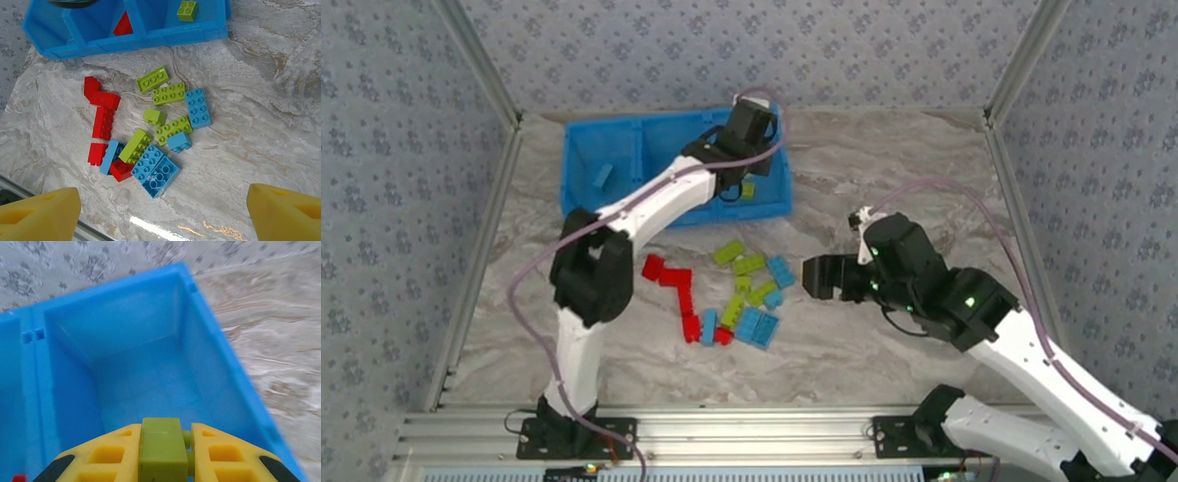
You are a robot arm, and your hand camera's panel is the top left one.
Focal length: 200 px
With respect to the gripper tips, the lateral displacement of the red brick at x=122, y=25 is 3.5 in to the left.
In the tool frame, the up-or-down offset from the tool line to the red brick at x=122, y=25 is 3.1 in up.
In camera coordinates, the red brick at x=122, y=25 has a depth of 17.4 in.
